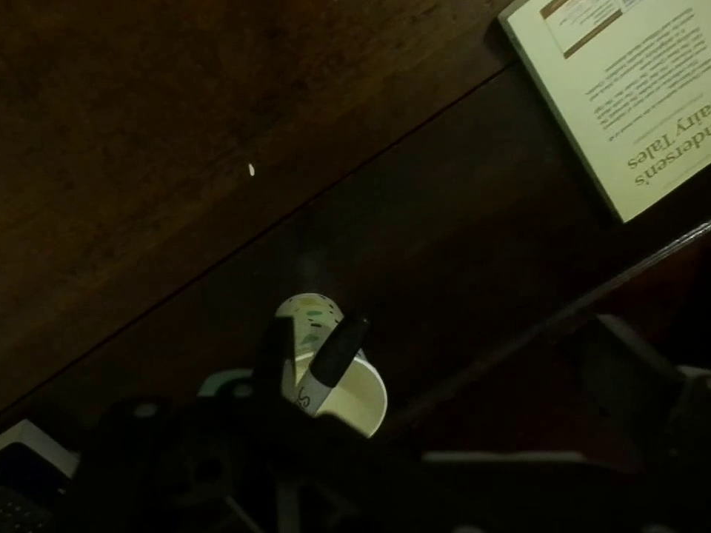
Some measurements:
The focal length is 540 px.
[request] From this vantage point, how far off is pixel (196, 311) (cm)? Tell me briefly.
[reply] Roughly 44.6 cm.
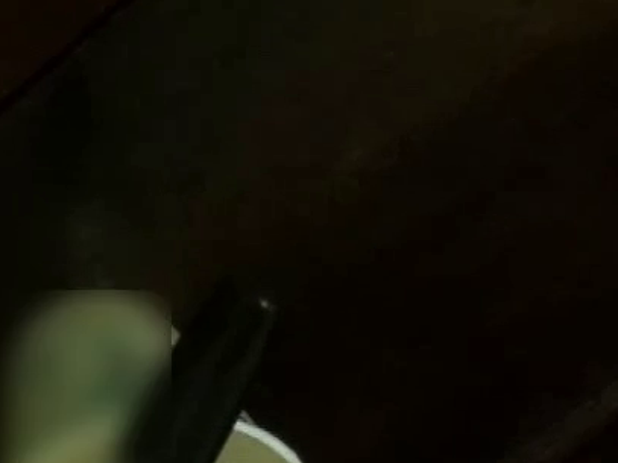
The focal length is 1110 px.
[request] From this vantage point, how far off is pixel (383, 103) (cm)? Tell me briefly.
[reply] Roughly 37.1 cm.
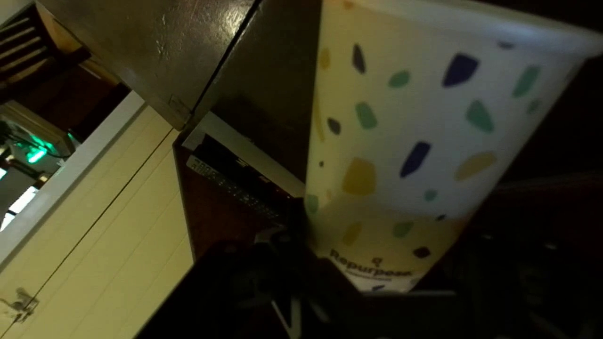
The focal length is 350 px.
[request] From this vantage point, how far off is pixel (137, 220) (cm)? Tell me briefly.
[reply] Roughly 89.2 cm.
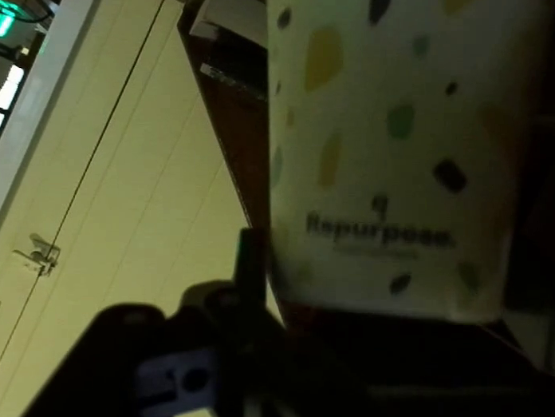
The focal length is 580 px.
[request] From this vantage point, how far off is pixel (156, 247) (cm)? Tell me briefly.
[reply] Roughly 100.7 cm.
